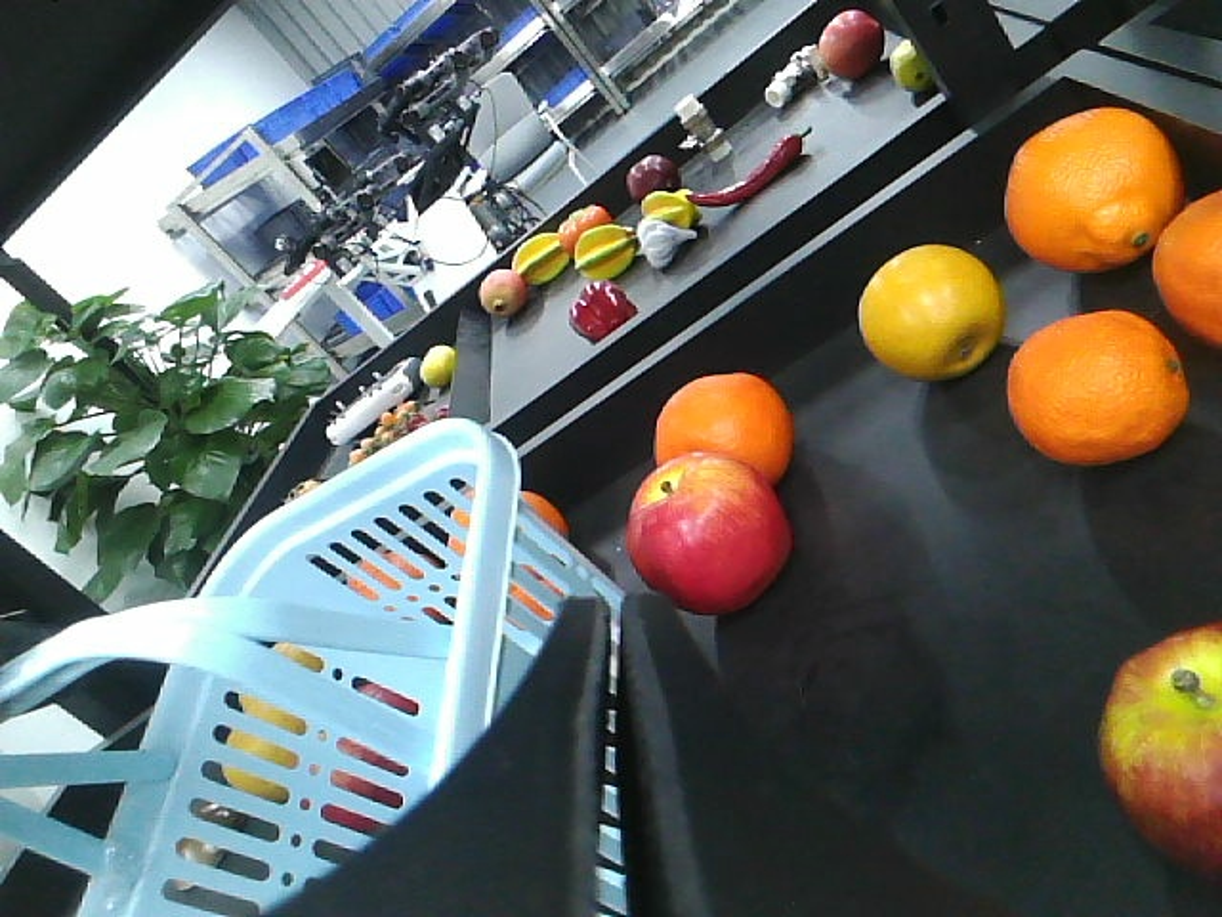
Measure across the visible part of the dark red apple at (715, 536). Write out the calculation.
True span ≈ 9.4 cm
Edges: (640, 485), (774, 577)
Span in pixels = sqrt((774 - 640)^2 + (577 - 485)^2) = 163 px
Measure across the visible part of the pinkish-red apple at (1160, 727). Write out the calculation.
True span ≈ 5.9 cm
Edges: (1160, 640), (1160, 851)
Span in pixels = 851 - 640 = 211 px
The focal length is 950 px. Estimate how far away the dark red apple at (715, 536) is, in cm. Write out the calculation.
Distance from the camera = focal length * true span / span in pixels = 950 * 9.4 / 163 = 54.8 cm
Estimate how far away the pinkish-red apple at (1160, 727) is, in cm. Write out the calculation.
Distance from the camera = focal length * true span / span in pixels = 950 * 5.9 / 211 = 26.6 cm
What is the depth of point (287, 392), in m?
2.486
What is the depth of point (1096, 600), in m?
0.406
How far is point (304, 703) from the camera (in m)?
0.292
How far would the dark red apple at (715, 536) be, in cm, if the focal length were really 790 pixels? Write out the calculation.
Distance from the camera = focal length * true span / span in pixels = 790 * 9.4 / 163 = 45.6 cm
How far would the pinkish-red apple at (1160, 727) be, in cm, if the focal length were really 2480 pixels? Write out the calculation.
Distance from the camera = focal length * true span / span in pixels = 2480 * 5.9 / 211 = 69.3 cm
